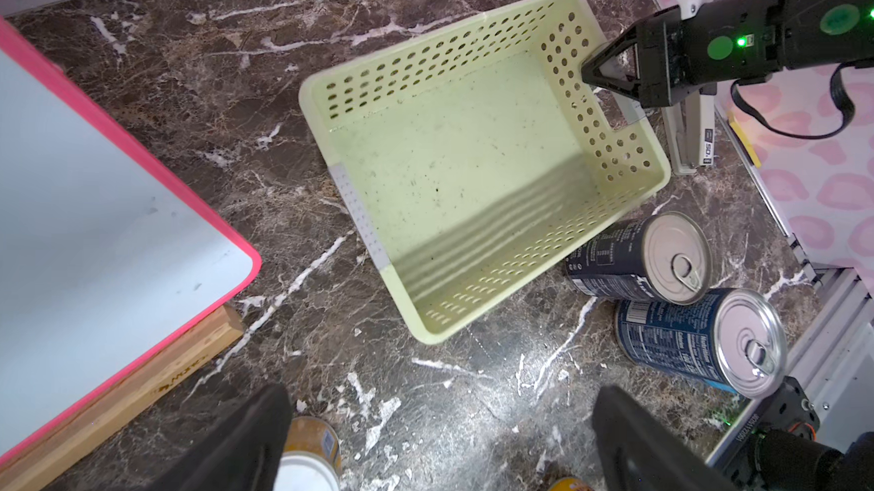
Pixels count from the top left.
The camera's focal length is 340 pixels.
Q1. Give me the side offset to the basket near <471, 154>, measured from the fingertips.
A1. Roughly 3.4 centimetres right.

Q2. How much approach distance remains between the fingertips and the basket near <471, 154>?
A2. Estimated 28.9 centimetres.

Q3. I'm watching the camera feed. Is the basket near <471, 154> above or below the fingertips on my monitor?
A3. In the camera image, the basket near <471, 154> is above the fingertips.

